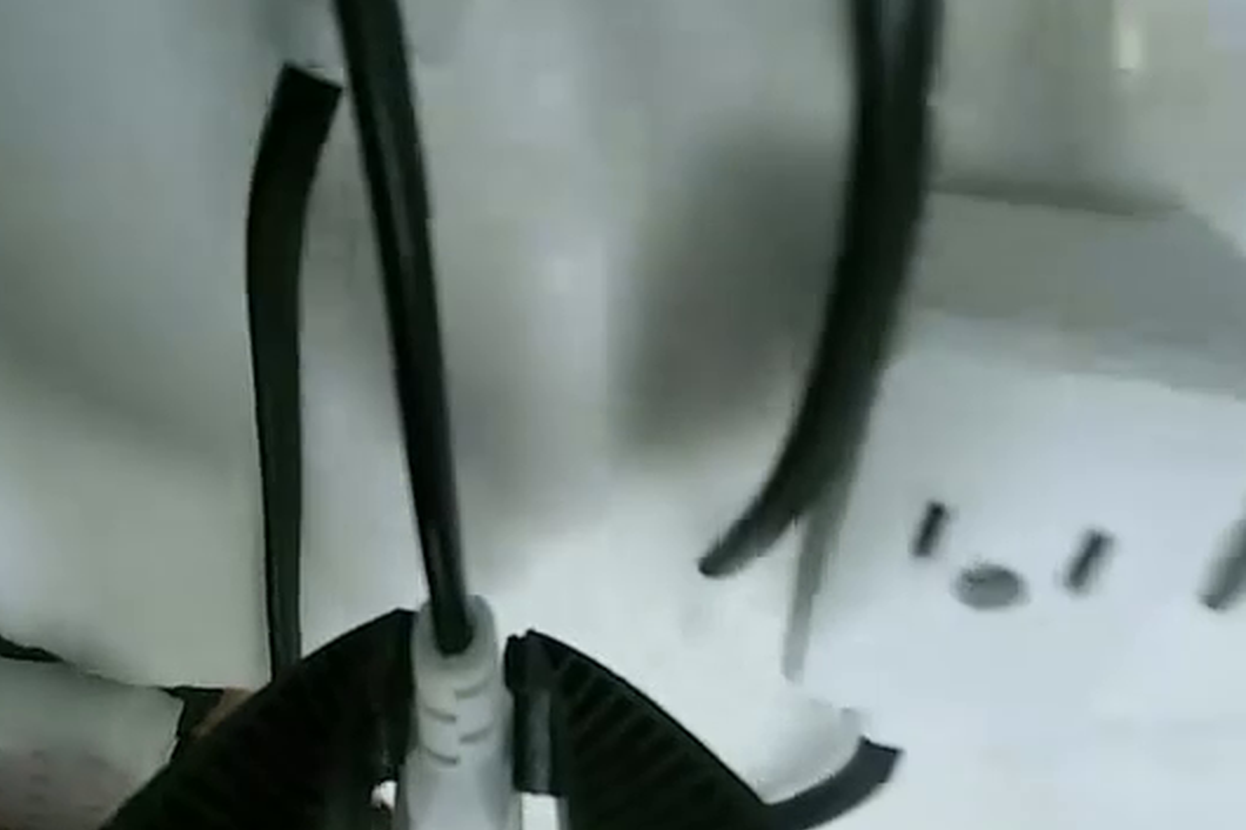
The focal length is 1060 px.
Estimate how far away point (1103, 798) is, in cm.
13.4
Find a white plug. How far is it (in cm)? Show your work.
Location: (459, 819)
Endpoints: (407, 757), (511, 757)
Apparent span = 511 - 407 = 104 px
True span ≈ 1.2 cm
Depth = focal length × true span / apparent span = 1060 × 1.2 / 104 = 12.2 cm
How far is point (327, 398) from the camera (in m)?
0.13
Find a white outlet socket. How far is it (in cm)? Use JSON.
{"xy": [1061, 407], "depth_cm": 8.1}
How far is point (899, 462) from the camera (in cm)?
8.8
